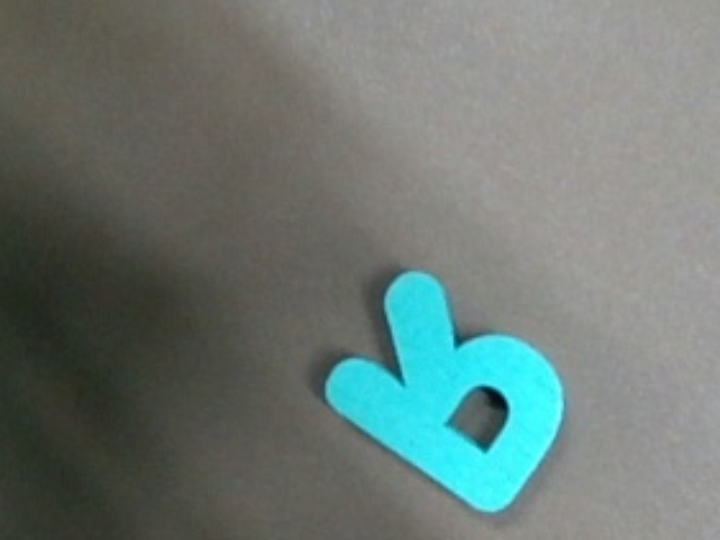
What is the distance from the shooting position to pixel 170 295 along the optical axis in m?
0.171

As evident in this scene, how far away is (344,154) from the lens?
0.557 ft

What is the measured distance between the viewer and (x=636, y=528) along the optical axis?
154mm

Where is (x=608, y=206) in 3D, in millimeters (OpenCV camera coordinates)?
(41, -10, 162)

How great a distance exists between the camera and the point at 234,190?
0.172 m

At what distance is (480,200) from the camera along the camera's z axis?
0.543 ft

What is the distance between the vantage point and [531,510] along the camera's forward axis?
0.515ft

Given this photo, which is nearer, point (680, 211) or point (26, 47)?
point (680, 211)

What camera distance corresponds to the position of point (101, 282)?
17.3cm

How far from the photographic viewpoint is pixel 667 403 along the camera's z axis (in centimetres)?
15.6

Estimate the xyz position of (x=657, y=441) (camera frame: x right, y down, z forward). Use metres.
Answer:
(0.048, 0.028, 0.156)

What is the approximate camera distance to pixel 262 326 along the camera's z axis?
168 mm

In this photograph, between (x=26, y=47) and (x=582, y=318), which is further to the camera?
(x=26, y=47)

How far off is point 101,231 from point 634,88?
0.302 ft

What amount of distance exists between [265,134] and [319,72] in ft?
0.045

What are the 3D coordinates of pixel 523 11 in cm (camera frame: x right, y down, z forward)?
(2.8, -4.3, 16.8)

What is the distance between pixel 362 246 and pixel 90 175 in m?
0.048

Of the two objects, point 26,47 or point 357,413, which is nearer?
point 357,413

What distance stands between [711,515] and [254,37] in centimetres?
11.0

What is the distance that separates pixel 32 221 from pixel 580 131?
0.094 metres

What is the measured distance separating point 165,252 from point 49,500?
46mm
